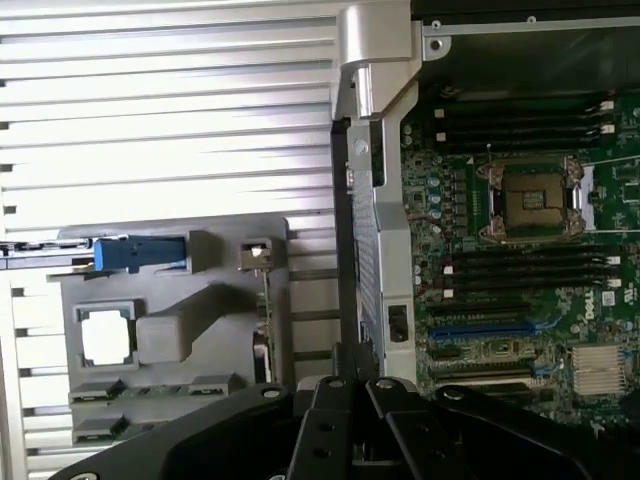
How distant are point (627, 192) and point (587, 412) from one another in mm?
210

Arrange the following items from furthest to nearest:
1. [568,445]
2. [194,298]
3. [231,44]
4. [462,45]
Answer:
[231,44]
[194,298]
[462,45]
[568,445]

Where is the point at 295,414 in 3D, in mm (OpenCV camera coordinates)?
(-6, 44, 102)

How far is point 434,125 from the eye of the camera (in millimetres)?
356

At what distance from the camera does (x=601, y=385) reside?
0.363m

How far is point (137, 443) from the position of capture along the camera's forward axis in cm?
8.1

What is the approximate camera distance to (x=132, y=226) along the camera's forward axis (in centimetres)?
37.1

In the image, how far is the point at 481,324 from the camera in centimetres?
36.5

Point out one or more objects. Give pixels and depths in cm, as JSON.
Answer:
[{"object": "socket", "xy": [531, 199], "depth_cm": 35.7}, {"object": "cpu", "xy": [106, 337], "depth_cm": 35.0}]

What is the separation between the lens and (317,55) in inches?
14.23

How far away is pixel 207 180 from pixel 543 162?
0.311 m

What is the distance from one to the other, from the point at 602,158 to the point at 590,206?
4.7cm

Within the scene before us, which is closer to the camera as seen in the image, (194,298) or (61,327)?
(194,298)

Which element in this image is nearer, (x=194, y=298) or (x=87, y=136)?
(x=194, y=298)

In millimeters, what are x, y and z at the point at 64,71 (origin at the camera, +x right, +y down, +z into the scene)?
(-238, -162, 364)

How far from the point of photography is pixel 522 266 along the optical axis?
36.0 centimetres

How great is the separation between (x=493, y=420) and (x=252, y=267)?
181mm

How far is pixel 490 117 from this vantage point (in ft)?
1.170
